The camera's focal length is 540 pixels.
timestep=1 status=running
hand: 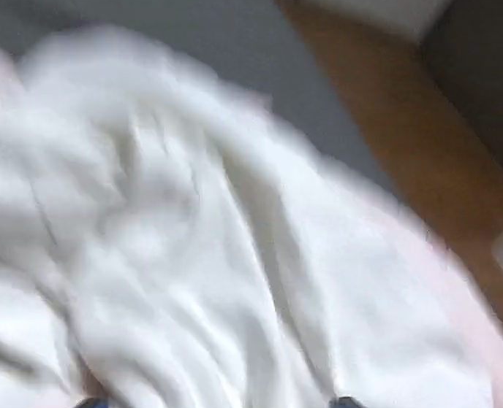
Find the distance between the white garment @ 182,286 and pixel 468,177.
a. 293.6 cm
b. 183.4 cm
b
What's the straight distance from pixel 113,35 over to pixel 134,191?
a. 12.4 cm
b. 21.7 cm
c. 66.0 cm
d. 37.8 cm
b
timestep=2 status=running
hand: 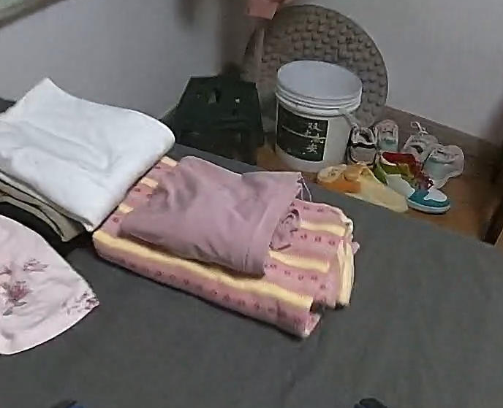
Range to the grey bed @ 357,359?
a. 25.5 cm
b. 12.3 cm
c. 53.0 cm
c
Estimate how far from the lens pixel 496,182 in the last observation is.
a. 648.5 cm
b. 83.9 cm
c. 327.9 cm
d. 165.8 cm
d
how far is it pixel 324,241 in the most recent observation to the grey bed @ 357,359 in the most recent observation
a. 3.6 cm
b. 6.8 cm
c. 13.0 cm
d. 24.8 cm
c
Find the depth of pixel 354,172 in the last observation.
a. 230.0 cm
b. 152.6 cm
b
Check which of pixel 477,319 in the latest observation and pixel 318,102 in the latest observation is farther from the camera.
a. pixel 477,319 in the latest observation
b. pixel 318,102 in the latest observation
b
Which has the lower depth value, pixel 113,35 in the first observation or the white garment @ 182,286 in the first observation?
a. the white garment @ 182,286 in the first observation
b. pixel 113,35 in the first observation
a
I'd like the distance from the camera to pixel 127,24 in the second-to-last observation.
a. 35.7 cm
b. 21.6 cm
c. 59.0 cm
a
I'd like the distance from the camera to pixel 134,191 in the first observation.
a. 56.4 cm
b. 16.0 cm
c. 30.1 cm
b
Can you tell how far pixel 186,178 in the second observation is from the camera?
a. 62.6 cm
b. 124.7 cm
a
